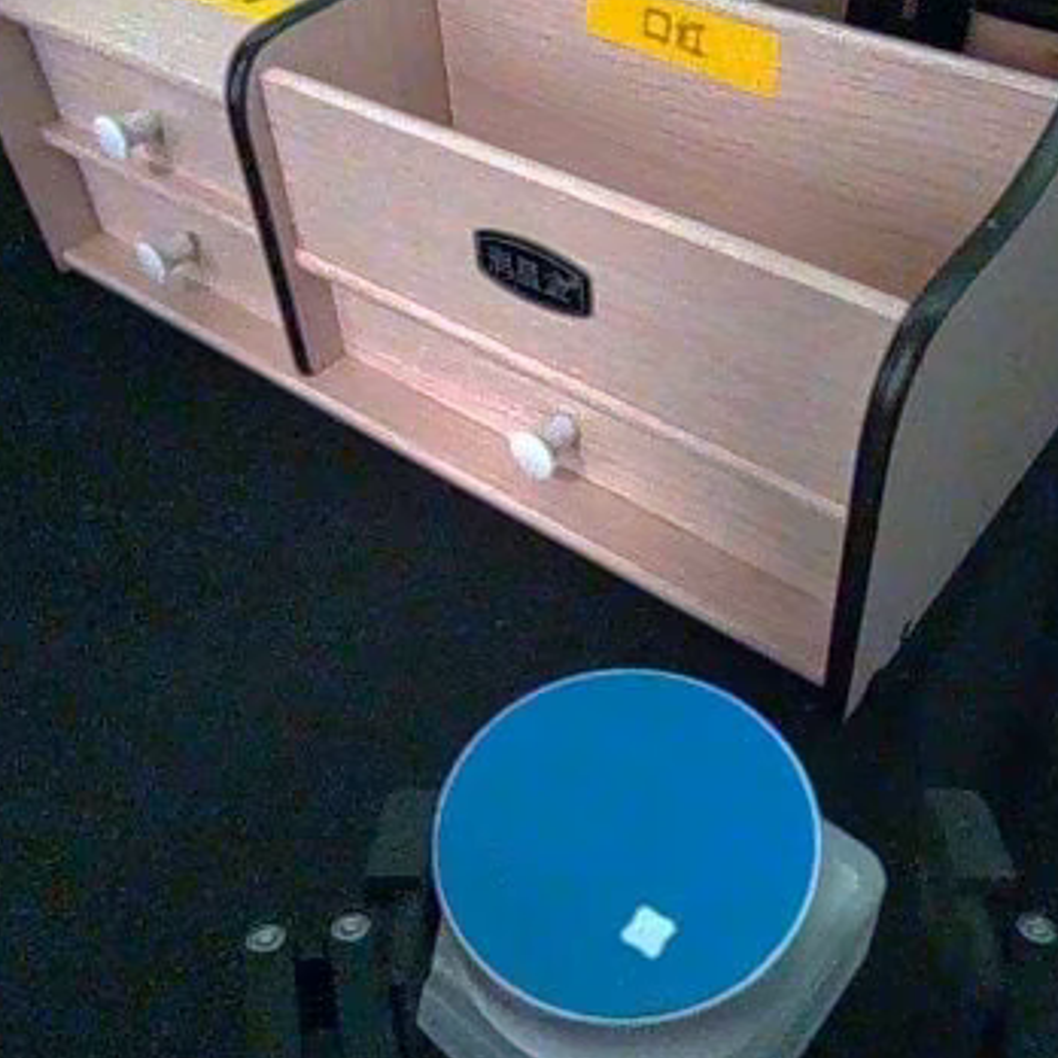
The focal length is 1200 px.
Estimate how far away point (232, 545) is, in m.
0.282
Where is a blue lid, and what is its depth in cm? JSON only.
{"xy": [624, 837], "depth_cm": 16.2}
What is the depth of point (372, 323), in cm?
30.0
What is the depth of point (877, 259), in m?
0.258
